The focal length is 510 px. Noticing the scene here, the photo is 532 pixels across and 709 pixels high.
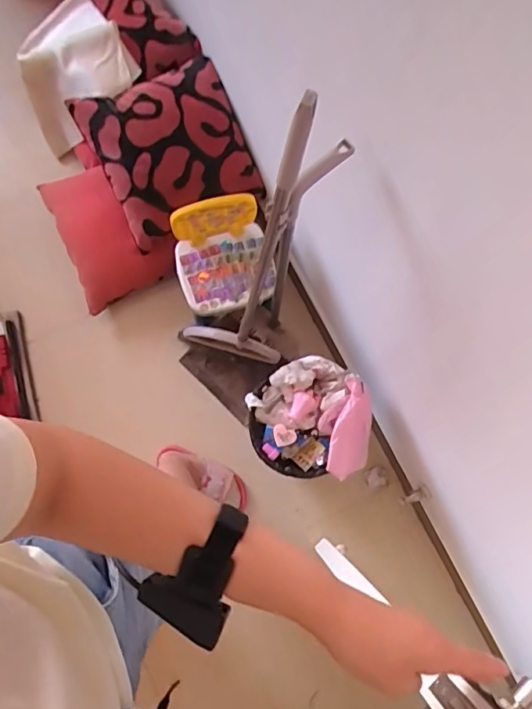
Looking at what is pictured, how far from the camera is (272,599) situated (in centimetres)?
36.2

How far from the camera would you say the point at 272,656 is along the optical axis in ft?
4.04

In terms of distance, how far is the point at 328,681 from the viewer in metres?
1.22

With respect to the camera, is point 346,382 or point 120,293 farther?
point 120,293

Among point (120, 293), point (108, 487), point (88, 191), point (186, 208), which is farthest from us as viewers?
point (120, 293)

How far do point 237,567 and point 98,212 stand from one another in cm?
97.8

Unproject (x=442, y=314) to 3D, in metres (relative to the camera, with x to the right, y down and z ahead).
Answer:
(0.376, -0.086, 1.078)

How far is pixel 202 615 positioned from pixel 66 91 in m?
1.07

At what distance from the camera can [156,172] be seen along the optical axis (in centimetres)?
110.3

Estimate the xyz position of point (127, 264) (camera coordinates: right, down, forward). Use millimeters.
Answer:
(-336, -217, 1225)

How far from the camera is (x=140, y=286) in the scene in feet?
4.18

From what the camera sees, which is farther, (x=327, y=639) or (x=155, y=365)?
(x=155, y=365)

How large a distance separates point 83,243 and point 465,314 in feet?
2.91

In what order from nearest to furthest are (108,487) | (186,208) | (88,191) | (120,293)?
1. (108,487)
2. (186,208)
3. (88,191)
4. (120,293)

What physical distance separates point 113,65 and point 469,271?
0.86 meters

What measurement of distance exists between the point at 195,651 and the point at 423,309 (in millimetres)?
983

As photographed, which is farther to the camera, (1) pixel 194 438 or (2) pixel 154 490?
(1) pixel 194 438

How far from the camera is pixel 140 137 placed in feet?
3.59

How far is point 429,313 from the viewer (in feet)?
3.60

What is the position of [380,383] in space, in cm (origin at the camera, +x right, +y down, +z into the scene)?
(27.1, 6.8, 119.6)

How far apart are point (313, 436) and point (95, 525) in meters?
0.77

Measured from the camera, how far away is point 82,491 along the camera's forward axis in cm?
33.7

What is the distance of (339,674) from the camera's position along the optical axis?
47.58 inches
